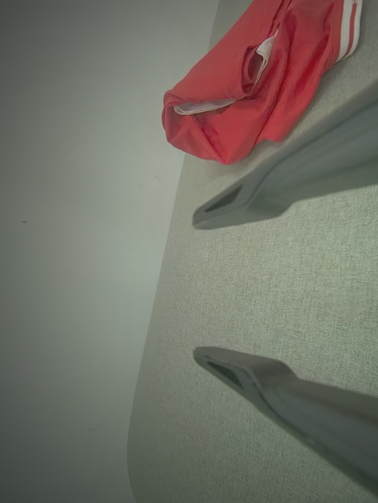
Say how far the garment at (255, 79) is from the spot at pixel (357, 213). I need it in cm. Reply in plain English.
The distance of the garment at (255, 79) from the spot at pixel (357, 213) is about 15.9 cm.
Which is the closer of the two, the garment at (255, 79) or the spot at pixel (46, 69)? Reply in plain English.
The garment at (255, 79) and the spot at pixel (46, 69) differ in depth, and the closer of them is the garment at (255, 79).
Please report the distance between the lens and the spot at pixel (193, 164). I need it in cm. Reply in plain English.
The estimated depth of the spot at pixel (193, 164) from the camera is 50.0 cm.
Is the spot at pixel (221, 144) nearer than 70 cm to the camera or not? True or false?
True
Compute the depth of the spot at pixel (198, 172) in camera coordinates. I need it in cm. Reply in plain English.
The range from the camera to the spot at pixel (198, 172) is 46.8 cm.
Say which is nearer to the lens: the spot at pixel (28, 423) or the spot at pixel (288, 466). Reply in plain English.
Of the spot at pixel (28, 423) and the spot at pixel (288, 466), the camera is closer to the spot at pixel (288, 466).
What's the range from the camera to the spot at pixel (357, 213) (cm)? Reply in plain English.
The distance from the camera to the spot at pixel (357, 213) is 21.8 cm.
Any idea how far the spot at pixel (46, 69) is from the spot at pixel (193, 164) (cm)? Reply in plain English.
distance from the spot at pixel (46, 69) to the spot at pixel (193, 164) is roughly 40.9 cm
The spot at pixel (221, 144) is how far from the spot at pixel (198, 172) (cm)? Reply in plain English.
The spot at pixel (198, 172) and the spot at pixel (221, 144) sit about 13.9 cm from each other.
